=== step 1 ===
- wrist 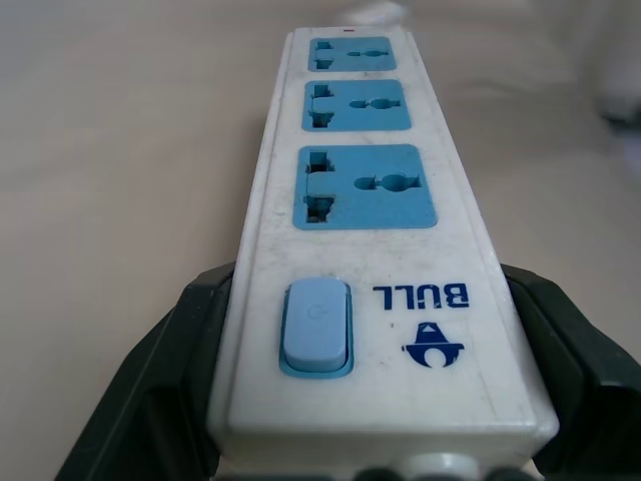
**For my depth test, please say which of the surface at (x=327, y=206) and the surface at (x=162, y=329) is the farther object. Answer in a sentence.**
The surface at (x=327, y=206) lies farther out.

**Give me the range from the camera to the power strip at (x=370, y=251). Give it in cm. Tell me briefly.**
About 8.2 cm from the camera.

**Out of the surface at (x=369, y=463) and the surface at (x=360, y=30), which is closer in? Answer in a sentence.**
The nearer one is the surface at (x=369, y=463).

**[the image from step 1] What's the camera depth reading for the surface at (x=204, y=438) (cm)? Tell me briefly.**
Depth: 6.3 cm.

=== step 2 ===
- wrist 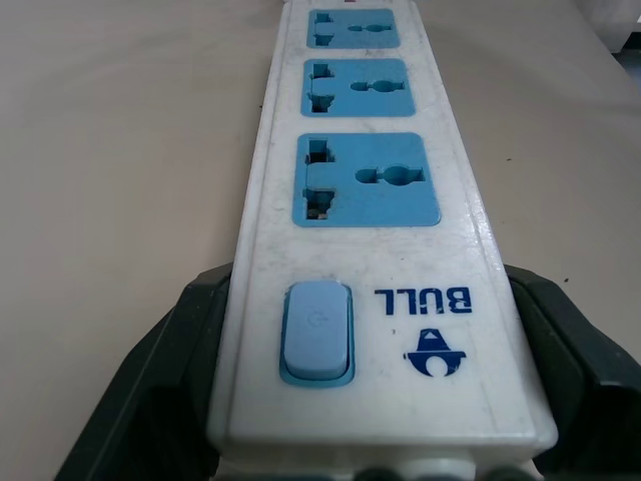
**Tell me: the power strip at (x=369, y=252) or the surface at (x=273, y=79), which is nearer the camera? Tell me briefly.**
the power strip at (x=369, y=252)

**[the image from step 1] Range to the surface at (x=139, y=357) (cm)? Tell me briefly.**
6.5 cm or so.

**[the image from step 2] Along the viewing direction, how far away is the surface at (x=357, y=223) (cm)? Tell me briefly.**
Approximately 8.6 cm.

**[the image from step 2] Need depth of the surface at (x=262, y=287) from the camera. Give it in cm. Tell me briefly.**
About 7.6 cm from the camera.

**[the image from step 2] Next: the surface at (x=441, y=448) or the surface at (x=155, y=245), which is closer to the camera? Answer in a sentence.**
Pretty sure it's the surface at (x=441, y=448).

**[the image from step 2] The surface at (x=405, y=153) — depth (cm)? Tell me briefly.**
Approximately 10.0 cm.

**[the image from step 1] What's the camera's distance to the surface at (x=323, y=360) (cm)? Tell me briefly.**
6.4 cm from the camera.

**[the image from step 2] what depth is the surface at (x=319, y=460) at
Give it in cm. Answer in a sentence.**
It's 6.4 cm away.

